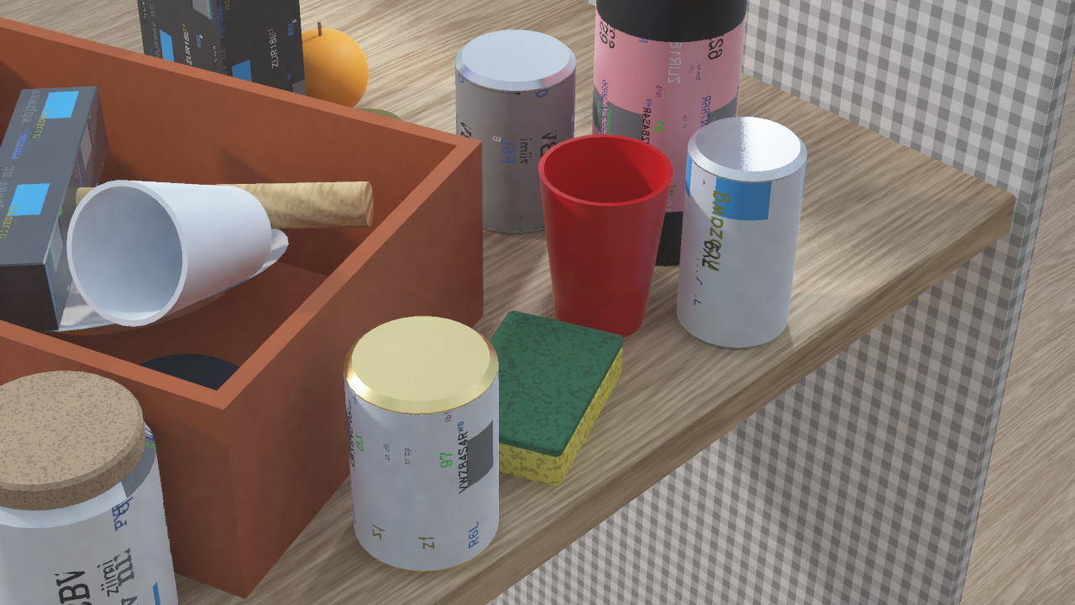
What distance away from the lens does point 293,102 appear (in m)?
1.048

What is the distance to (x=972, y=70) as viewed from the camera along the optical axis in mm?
1181

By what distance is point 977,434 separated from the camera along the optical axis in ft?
4.308

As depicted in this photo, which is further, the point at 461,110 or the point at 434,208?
the point at 461,110

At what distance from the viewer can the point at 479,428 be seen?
86.8cm

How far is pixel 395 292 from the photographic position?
3.156 ft

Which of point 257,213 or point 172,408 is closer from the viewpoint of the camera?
point 172,408

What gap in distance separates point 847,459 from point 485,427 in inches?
24.16

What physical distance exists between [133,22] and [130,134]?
90.94 inches

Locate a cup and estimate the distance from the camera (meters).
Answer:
(146, 246), 0.953 meters

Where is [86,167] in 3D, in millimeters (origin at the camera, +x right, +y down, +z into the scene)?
(-255, -76, 1035)

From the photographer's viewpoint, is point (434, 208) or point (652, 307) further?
point (652, 307)

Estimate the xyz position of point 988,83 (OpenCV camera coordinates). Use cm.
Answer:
(29.0, -14.1, 117.6)

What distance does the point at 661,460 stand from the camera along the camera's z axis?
100.2 cm

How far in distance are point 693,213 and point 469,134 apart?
17.2cm

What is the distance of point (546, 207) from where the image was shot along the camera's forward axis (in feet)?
3.368

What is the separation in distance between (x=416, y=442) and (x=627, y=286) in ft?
0.746

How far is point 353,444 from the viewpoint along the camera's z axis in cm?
88.2
